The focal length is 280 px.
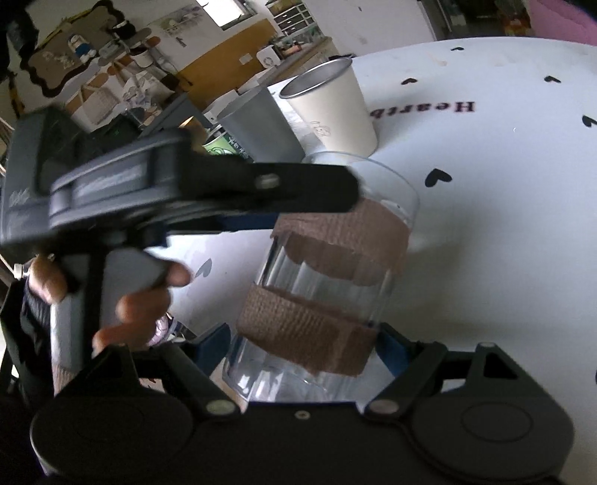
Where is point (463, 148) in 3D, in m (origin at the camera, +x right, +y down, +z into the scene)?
(0.145, -0.101, 0.209)

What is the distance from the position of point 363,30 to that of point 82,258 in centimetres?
301.3

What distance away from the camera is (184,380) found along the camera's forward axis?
6.4 centimetres

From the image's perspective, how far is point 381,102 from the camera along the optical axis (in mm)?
331

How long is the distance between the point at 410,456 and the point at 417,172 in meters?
0.23

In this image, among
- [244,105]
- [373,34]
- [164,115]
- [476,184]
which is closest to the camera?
[476,184]

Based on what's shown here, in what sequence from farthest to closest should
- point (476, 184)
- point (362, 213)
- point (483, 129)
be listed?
1. point (483, 129)
2. point (476, 184)
3. point (362, 213)

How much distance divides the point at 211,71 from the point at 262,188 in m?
2.64

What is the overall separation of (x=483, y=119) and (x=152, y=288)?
12.54 inches

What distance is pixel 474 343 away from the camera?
128 mm

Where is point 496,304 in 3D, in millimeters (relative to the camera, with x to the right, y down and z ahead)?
(111, 27, 132)

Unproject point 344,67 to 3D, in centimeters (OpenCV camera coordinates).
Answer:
(3.8, -18.2, 21.7)

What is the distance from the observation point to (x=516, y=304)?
124 millimetres

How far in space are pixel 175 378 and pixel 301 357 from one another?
0.152ft

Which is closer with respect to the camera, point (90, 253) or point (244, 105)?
point (90, 253)

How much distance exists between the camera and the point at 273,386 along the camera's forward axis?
0.10m

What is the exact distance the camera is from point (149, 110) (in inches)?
54.59

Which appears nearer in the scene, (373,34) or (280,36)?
(373,34)

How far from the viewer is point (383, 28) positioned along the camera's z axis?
1876mm

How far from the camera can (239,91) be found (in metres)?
1.99

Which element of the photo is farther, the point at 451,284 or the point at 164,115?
the point at 164,115

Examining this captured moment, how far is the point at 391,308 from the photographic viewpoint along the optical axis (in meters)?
0.17

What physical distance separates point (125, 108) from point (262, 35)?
185.6cm
